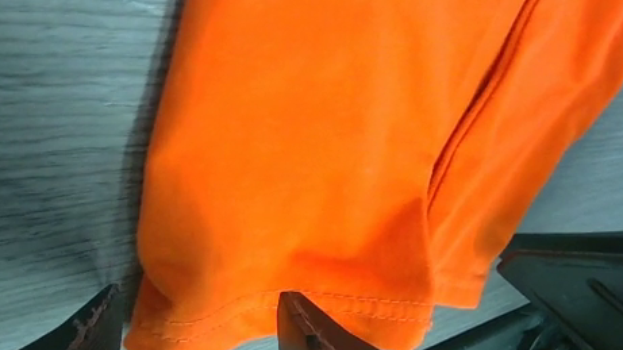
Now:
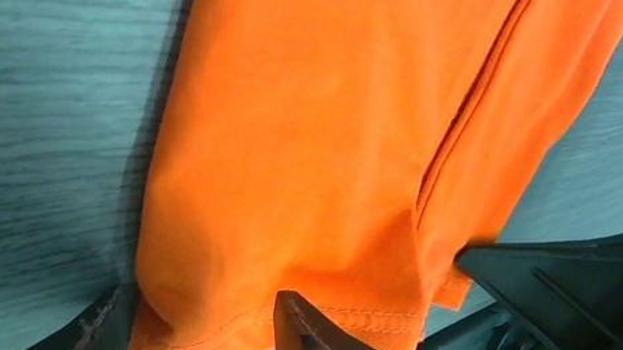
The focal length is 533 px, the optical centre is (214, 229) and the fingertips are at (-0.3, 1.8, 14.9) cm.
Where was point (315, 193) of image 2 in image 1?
[320, 178]
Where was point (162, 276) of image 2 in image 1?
[162, 251]
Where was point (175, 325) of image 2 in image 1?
[174, 300]
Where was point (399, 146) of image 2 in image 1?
[408, 133]
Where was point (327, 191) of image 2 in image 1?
[333, 176]
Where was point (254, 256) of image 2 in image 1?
[257, 239]
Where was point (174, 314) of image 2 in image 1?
[173, 289]
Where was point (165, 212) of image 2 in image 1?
[164, 189]
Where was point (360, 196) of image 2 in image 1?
[367, 182]
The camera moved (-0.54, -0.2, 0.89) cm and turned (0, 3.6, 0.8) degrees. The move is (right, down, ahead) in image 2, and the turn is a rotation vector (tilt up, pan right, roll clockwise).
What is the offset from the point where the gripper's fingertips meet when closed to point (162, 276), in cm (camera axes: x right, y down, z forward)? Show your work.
Match in image 1: (162, 251)
Lens distortion: too large to triangulate
Depth ≈ 14.0 cm
Right of the camera = (x − centre x) × depth ÷ focal length = (162 − 214) × 14.0 ÷ 533 = -1.4 cm
Down from the camera = (y − centre y) × depth ÷ focal length = (276 − 229) × 14.0 ÷ 533 = 1.2 cm
From the fingertips = (right, down, depth) − fingertips = (-1.4, 1.2, 14.0) − (-0.3, 1.8, 14.9) = (-1.1, -0.6, -0.9) cm
Between the fingers? maybe
